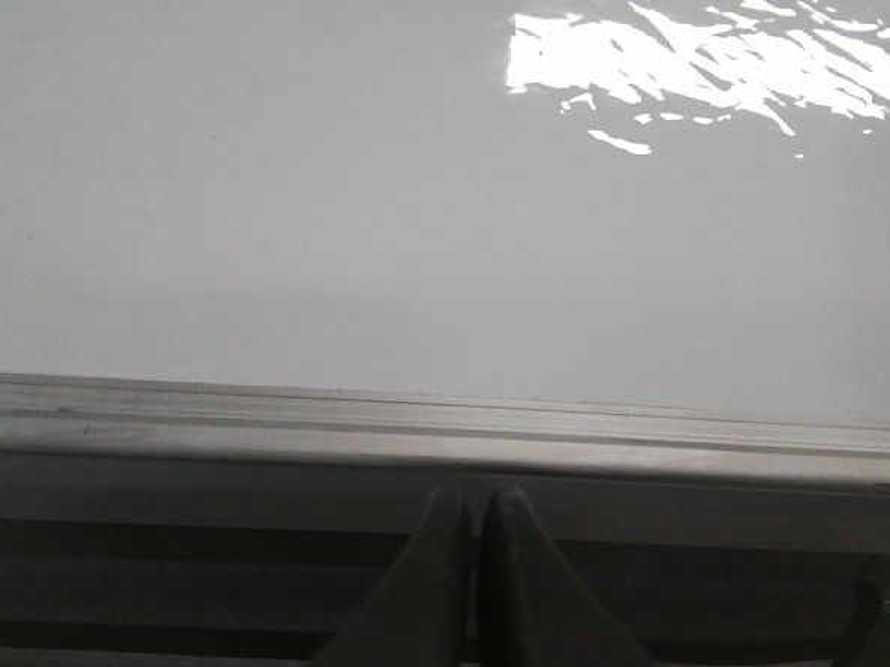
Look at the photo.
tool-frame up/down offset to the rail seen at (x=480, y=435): 26 mm down
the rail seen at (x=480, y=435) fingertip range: 86 mm
